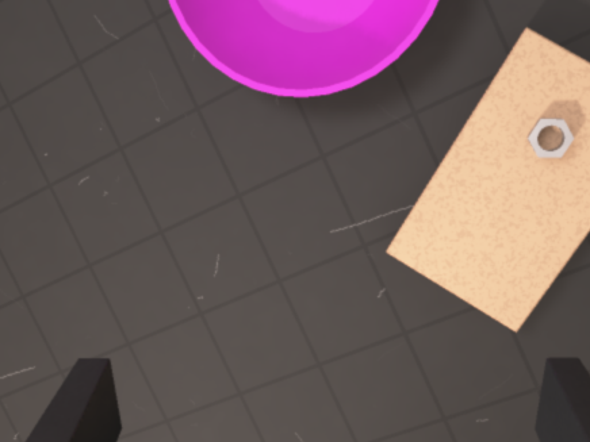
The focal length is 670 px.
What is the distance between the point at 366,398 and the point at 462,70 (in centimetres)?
17.5

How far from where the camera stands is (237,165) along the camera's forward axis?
1.144 ft

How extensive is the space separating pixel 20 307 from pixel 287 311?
163mm

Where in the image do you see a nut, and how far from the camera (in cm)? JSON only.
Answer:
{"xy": [556, 150], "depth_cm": 28.1}

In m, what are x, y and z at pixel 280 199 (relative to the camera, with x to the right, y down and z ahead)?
(-0.007, -0.011, 0.346)

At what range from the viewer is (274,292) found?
357 mm

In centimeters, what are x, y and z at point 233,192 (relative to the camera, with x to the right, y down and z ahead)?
(-3.2, -1.5, 35.2)

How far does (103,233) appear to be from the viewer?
1.234 ft

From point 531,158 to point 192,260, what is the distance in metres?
0.182

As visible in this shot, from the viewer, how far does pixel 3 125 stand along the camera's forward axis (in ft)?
1.244

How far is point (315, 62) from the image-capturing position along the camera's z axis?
12.29 inches

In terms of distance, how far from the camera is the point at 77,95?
364mm

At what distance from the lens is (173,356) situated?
1.245 feet

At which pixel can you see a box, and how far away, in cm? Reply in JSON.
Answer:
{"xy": [518, 196], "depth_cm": 29.6}

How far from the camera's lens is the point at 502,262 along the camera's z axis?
303 mm
